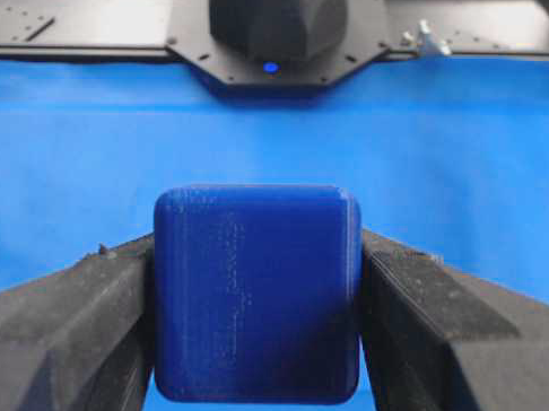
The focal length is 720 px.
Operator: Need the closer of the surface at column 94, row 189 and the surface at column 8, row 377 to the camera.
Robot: the surface at column 8, row 377
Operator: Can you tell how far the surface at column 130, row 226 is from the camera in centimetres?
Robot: about 52.3 cm
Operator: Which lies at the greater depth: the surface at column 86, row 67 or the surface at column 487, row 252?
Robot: the surface at column 86, row 67
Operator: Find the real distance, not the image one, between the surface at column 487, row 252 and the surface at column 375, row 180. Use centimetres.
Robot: about 10.1 cm
